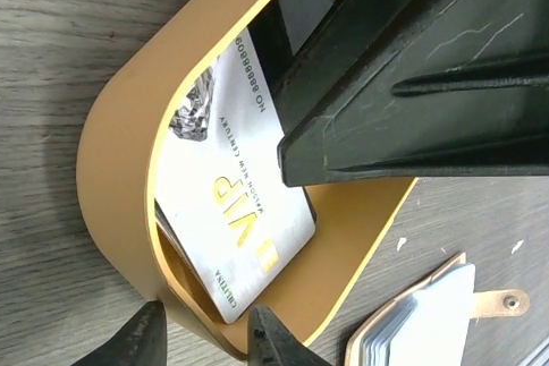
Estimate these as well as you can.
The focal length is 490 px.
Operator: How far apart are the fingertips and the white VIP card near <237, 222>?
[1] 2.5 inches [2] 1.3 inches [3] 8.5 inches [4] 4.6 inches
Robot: [2] 1.3 inches
